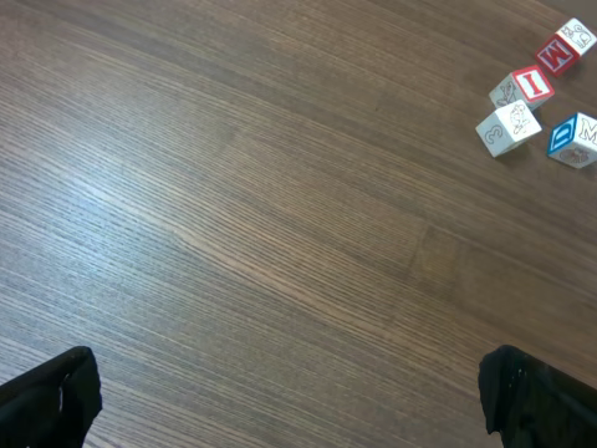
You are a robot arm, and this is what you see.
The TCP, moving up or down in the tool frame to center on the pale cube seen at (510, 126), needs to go 4 millimeters up.
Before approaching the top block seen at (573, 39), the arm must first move 242 millimeters to the right and 65 millimeters up.
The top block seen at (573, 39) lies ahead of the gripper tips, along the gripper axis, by 316 millimeters.
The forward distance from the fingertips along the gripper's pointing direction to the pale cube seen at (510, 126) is 245 millimeters.
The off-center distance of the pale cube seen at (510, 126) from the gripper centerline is 166 millimeters to the right.
